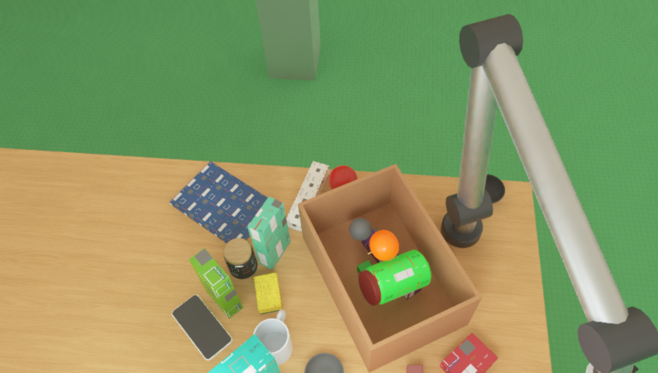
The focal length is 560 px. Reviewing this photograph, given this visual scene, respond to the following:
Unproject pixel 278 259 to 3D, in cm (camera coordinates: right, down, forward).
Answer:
(-12.7, 18.6, 142.9)

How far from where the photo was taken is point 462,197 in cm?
130.1

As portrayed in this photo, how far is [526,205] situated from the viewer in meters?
1.492

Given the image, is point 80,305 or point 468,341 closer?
point 468,341

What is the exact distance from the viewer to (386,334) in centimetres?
131.5

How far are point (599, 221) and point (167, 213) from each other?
5.447 ft

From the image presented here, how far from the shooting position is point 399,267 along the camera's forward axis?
49.45 inches

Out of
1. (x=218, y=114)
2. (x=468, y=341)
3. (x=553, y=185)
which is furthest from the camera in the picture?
(x=218, y=114)

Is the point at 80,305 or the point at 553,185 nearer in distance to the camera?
the point at 553,185

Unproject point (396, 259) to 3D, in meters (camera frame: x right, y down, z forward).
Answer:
(0.152, 0.166, 1.276)

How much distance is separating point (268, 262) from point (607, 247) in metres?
1.444

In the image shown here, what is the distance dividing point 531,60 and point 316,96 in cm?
104.8

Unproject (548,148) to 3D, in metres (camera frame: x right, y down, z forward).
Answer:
(0.362, -0.064, 0.932)

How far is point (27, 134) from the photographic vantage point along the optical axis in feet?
8.395

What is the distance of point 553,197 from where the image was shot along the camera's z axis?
2.991ft

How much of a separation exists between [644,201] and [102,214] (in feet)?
6.630

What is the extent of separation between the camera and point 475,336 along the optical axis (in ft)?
4.178

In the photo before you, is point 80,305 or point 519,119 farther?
point 80,305

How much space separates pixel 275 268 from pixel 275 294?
8.9 cm

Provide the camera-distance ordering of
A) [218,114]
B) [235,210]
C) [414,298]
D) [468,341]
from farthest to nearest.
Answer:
[218,114] → [235,210] → [414,298] → [468,341]

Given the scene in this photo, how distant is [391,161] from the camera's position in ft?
7.911

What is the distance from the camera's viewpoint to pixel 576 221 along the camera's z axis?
895 millimetres

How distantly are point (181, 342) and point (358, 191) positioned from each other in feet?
1.801
